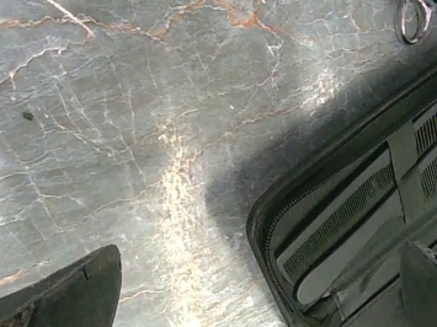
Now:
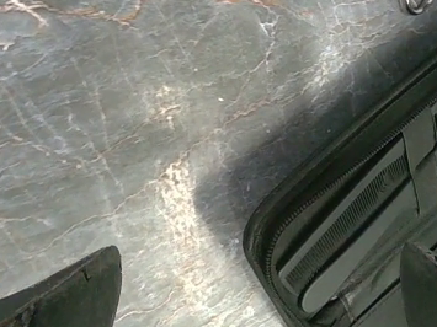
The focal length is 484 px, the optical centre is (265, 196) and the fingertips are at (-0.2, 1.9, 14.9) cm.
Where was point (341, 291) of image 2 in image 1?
[333, 289]
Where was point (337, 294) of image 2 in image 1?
[330, 291]
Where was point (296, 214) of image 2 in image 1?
[293, 203]
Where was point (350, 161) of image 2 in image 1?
[341, 162]
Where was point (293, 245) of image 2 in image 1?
[290, 236]
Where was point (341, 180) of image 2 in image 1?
[333, 178]
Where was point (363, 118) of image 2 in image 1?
[354, 128]
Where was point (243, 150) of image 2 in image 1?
[249, 153]
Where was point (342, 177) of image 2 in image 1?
[334, 176]
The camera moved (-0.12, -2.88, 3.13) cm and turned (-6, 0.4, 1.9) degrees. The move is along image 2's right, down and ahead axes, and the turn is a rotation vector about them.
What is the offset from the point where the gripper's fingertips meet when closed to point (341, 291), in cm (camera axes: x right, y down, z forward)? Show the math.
Same point in image 1: (333, 289)
Lens distortion: small
Without the rotation = (333, 289) rotated by (6, -0.4, -1.9) degrees = (331, 235)
Parallax in y = 235 − 291 = -56 px
Pixels from centre = 235 − 196 = 39 px
Depth = (focal length × move down − pixels from centre × move ahead) / parallax = (484 × (-2.88) − 39 × 3.13) / (-56) = (-1393.92 − 122.07) / (-56) = -1515.99 / (-56) = 27.1 cm
Right of the camera = (x − centre x) × depth / focal length = (341 − 265) × 27.1 / 484 = 4.3 cm
Down from the camera = (y − centre y) × depth / focal length = (291 − 196) × 27.1 / 484 = 5.3 cm
From the fingertips = (right, down, depth) − fingertips = (4.3, 5.3, 27.1) − (-0.2, 1.9, 14.9) = (4.5, 3.4, 12.2) cm
Between the fingers? no
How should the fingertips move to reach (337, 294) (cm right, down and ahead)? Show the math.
Same point in image 1: (330, 291)
Lens distortion: small
Without the rotation = (330, 291) rotated by (6, -0.4, -1.9) degrees = (328, 237)
Parallax in y = 237 − 294 = -57 px
Pixels from centre = 237 − 196 = 41 px
Depth = (focal length × move down − pixels from centre × move ahead) / parallax = (484 × (-2.88) − 41 × 3.13) / (-57) = (-1393.92 − 128.33) / (-57) = -1522.25 / (-57) = 26.7 cm
Right of the camera = (x − centre x) × depth / focal length = (337 − 265) × 26.7 / 484 = 4.0 cm
Down from the camera = (y − centre y) × depth / focal length = (294 − 196) × 26.7 / 484 = 5.4 cm
From the fingertips = (right, down, depth) − fingertips = (4.0, 5.4, 26.7) − (-0.2, 1.9, 14.9) = (4.2, 3.5, 11.8) cm
Between the fingers? no
